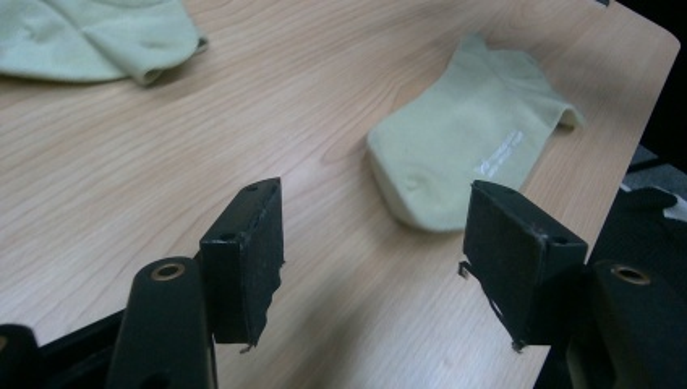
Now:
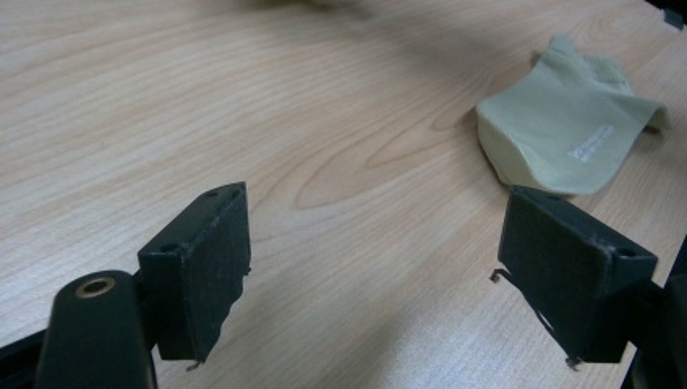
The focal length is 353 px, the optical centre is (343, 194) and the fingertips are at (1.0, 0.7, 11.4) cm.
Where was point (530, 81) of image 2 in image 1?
[439, 89]
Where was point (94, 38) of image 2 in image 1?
out of view
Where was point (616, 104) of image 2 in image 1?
[527, 106]
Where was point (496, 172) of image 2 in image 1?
[389, 206]
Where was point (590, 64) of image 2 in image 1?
[504, 61]
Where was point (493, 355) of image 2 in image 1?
out of view
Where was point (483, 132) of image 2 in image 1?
[373, 164]
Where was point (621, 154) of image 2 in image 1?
[529, 163]
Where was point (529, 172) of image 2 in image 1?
[409, 213]
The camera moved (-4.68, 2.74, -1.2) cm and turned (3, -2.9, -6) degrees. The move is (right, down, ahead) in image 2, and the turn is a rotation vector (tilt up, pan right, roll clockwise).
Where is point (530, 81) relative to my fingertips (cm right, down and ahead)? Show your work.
In image 1: (439, 89)
Lens distortion: small
Without the rotation = (439, 89) rotated by (-3, 2.9, 6) degrees = (467, 119)
Disparity in x = 467 − 530 = -63 px
Pixels from centre = 467 − 343 = 124 px
Depth = (focal length × move right − pixels from centre × move ahead) / disparity = (353 × (-4.68) − 124 × (-1.2)) / (-63) = (-1652.04 − (-148.8)) / (-63) = -1503.24 / (-63) = 23.9 cm
Right of the camera = (x − centre x) × depth / focal length = (530 − 343) × 23.9 / 353 = 12.7 cm
Down from the camera = (y − centre y) × depth / focal length = (81 − 194) × 23.9 / 353 = -7.7 cm
From the fingertips = (right, down, depth) − fingertips = (12.7, -7.7, 23.9) − (1.0, 0.7, 11.4) = (11.7, -8.4, 12.5) cm
Between the fingers? no
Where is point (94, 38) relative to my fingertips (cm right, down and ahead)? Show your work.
In image 1: out of view, so can't triangulate
Estimated depth ≈ 16.2 cm
Right of the camera ≈ -11.6 cm
Down from the camera ≈ -7.3 cm
From the fingertips = (right, down, depth) − fingertips = (-11.6, -7.3, 16.2) − (1.0, 0.7, 11.4) = (-12.6, -8.0, 4.8) cm
Between the fingers? no
